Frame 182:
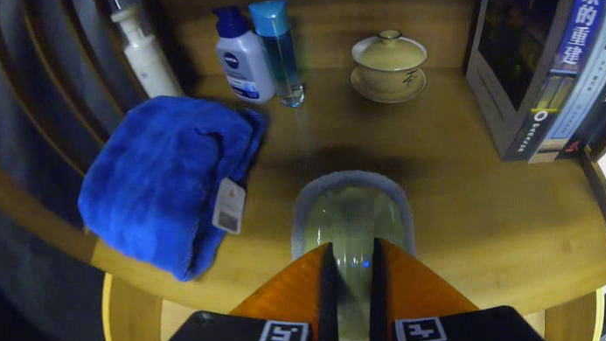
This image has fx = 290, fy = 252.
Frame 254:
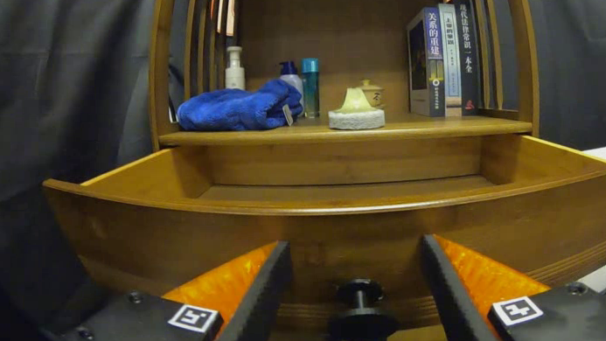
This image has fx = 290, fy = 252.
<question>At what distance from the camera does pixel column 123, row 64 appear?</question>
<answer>about 877 mm</answer>
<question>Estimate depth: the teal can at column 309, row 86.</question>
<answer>about 601 mm</answer>
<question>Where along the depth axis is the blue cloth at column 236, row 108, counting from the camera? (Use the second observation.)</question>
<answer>about 390 mm</answer>
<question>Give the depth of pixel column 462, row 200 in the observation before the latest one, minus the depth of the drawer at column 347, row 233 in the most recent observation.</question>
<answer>81 mm</answer>
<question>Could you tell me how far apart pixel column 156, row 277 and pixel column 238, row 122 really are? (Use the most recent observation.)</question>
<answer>about 283 mm</answer>
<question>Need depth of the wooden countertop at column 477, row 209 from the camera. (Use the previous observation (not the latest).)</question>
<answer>about 217 mm</answer>
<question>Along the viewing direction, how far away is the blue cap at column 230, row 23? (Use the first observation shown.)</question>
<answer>about 260 mm</answer>
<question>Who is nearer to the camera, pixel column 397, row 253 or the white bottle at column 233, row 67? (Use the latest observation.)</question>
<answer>pixel column 397, row 253</answer>
